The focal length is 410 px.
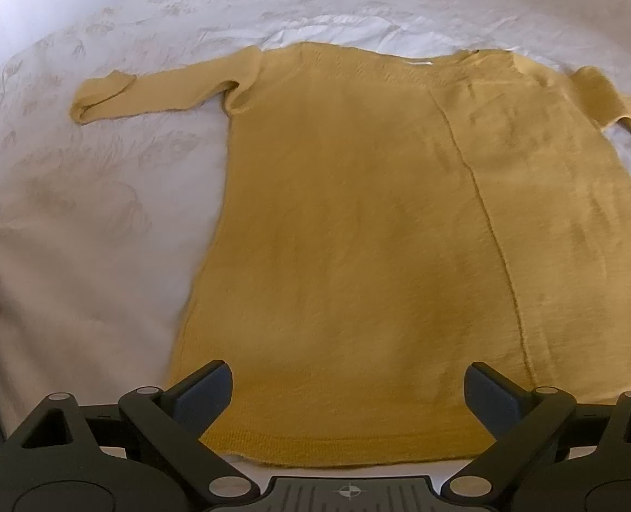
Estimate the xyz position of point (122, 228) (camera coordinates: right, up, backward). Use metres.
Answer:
(-0.147, 0.022, -0.287)

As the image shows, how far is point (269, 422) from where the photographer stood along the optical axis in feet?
0.641

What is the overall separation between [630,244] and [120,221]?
0.396 meters

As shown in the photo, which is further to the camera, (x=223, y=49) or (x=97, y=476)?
(x=223, y=49)

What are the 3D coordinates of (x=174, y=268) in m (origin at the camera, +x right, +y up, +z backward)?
(-0.094, -0.008, -0.263)

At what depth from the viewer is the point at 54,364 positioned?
23.5 centimetres

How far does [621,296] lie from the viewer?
222 mm

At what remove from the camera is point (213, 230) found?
27.8 cm

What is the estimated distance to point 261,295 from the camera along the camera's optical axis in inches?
9.63

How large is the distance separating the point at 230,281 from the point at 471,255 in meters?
0.152

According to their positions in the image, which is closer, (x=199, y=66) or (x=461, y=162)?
(x=461, y=162)

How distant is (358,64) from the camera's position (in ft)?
1.411

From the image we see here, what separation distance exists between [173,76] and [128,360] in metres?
0.345

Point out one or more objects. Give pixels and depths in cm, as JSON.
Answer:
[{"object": "mustard-yellow knit sweater", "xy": [381, 237], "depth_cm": 26.4}, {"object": "white bedspread", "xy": [97, 237], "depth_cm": 28.5}]

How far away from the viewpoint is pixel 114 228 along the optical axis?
287 millimetres

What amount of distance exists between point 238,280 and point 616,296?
252 mm

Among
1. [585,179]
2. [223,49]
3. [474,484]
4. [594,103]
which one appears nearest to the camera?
[474,484]

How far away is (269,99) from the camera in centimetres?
38.2
